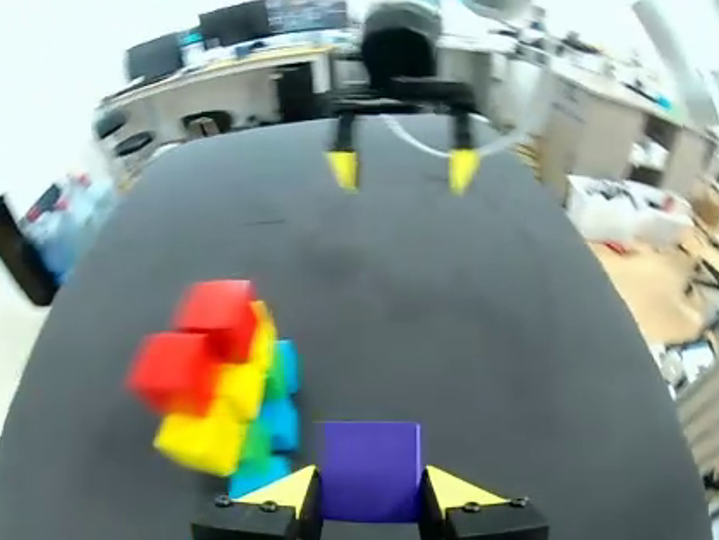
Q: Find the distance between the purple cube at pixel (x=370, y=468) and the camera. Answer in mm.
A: 93 mm
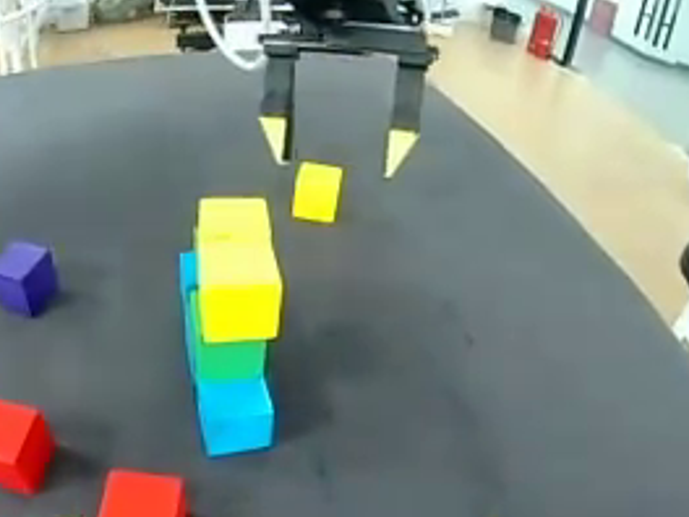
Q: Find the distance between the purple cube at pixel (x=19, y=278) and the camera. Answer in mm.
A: 271 mm
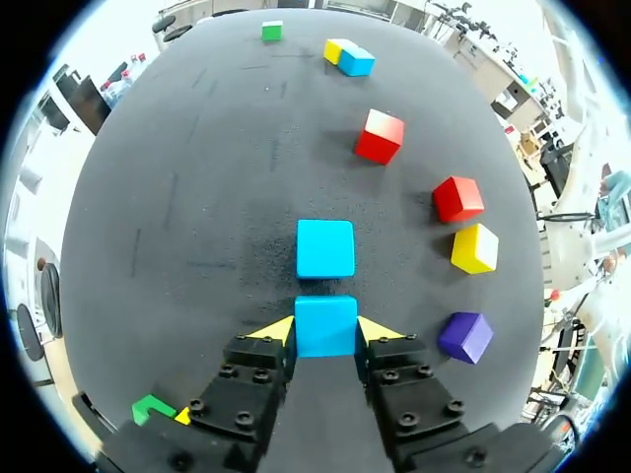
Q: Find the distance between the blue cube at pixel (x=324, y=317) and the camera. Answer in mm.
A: 96 mm
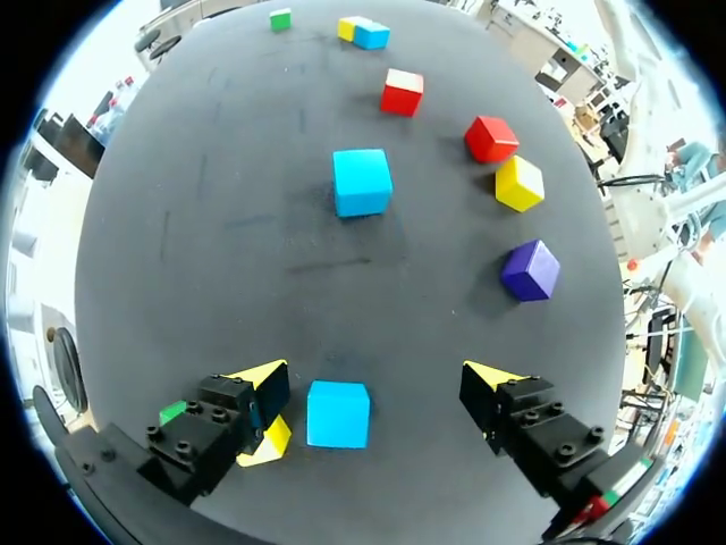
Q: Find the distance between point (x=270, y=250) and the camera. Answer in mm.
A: 139 mm
